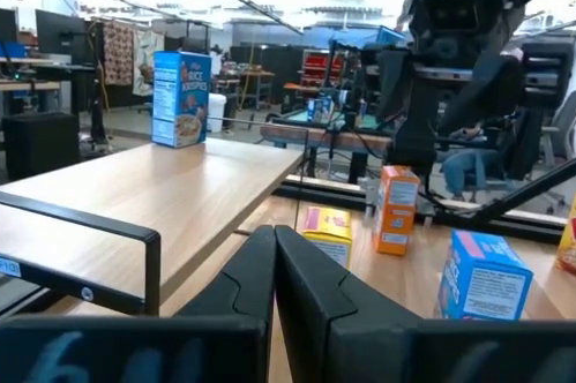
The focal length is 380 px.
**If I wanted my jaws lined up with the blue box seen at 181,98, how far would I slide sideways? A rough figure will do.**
9 centimetres to the left, more or less.

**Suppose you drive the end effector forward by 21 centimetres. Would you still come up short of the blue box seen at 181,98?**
Yes.

